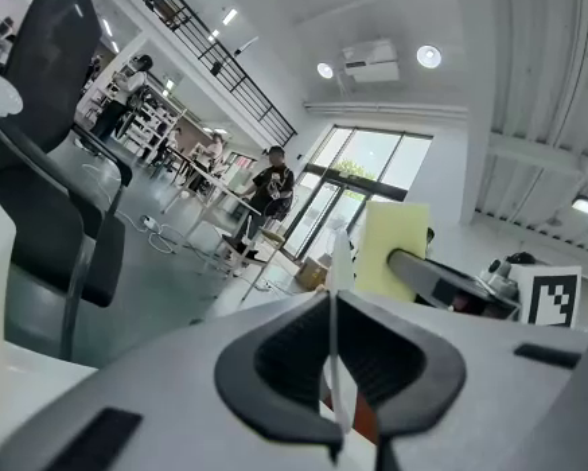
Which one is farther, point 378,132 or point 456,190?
point 378,132

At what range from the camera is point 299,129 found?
252.48 inches

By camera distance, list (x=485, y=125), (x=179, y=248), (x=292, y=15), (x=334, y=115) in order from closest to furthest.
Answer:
1. (x=485, y=125)
2. (x=179, y=248)
3. (x=292, y=15)
4. (x=334, y=115)

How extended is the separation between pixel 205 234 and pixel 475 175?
3.610 meters

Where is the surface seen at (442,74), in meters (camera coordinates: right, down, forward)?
(3.287, -3.569, 2.903)

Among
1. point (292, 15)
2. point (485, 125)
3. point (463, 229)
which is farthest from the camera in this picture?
point (292, 15)

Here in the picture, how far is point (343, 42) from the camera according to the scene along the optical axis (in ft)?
12.251

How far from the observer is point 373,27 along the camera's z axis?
289.8 cm

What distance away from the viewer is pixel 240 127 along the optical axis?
5396 mm

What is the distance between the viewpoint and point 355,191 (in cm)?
485.6

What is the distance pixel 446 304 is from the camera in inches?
5.88

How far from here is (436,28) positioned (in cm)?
205.7

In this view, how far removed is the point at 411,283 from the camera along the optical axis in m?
0.180

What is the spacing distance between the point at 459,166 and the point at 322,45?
16.346 feet

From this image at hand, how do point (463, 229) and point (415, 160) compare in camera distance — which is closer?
point (463, 229)

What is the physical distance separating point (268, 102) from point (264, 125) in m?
0.730

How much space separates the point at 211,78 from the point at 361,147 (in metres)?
4.455

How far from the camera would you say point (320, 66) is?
4290 millimetres

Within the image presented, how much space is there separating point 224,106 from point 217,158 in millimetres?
1803

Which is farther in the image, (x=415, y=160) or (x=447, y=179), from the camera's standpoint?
(x=415, y=160)

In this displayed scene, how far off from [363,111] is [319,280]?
470.0cm

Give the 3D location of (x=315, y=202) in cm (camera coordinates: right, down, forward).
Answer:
(57.6, -89.4, 548.2)

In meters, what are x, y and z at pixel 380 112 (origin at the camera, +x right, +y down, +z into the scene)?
(2.287, -3.323, 4.515)
